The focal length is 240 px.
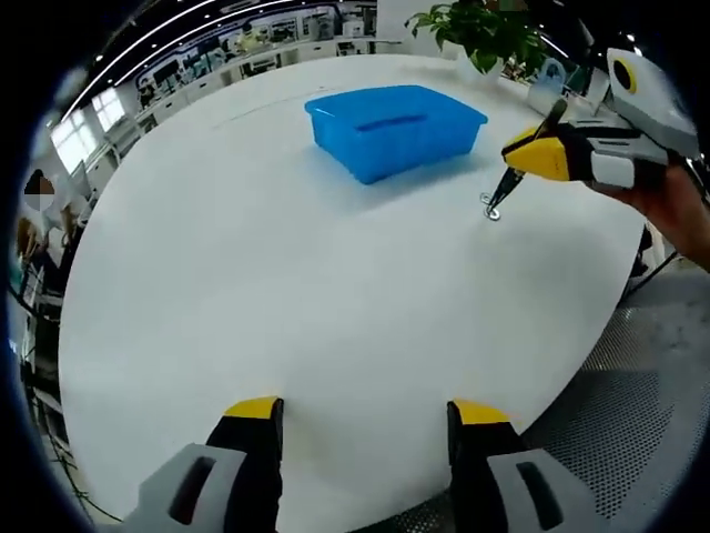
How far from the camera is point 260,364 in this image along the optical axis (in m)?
0.130

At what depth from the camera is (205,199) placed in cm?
19.9

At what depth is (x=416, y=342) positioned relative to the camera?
13.8 centimetres

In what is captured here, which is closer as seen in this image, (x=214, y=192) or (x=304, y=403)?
(x=304, y=403)

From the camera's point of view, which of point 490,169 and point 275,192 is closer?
point 275,192

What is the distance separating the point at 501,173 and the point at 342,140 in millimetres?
184

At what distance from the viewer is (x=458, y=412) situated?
8.9 centimetres

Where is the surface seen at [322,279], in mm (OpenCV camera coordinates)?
(-31, -5, 156)

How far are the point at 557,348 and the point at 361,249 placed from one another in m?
0.171

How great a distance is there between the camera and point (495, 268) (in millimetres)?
161

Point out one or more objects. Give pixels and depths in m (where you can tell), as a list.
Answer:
- potted plant [483, 28]
- tray [394, 128]: 0.146 m
- small washers [492, 212]: 0.185 m

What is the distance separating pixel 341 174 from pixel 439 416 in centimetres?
21.3

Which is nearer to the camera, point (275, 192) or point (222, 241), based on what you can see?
point (222, 241)

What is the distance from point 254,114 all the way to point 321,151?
0.232 m

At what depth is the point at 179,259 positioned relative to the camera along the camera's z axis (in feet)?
0.543

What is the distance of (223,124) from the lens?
0.295 meters

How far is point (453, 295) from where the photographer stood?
151 millimetres

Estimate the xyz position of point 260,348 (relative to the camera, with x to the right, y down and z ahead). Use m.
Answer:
(-0.069, 0.039, 0.135)
